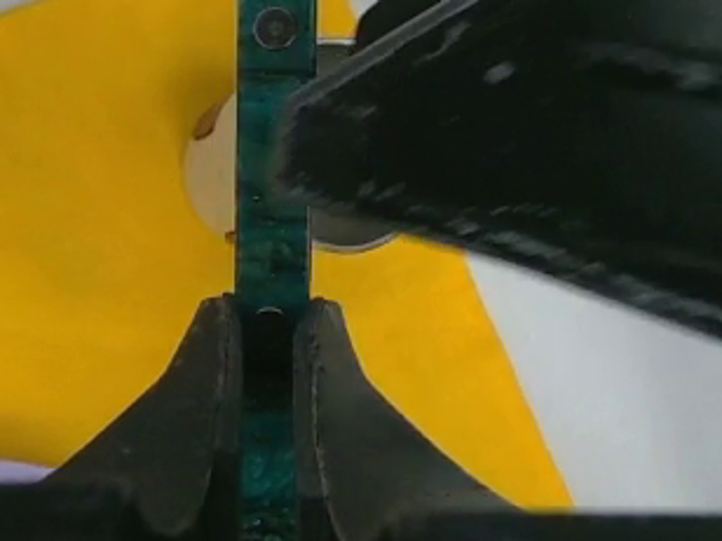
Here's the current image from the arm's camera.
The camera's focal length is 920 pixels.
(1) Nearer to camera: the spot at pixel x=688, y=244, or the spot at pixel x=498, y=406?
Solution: the spot at pixel x=688, y=244
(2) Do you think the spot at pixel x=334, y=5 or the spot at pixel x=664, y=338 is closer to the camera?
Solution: the spot at pixel x=334, y=5
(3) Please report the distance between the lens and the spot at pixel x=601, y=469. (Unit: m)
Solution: 0.490 m
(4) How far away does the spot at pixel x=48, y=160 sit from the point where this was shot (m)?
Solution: 0.352 m
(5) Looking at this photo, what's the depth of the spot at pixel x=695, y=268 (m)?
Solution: 0.097 m
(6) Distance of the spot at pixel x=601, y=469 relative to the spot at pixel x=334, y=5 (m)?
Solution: 0.270 m
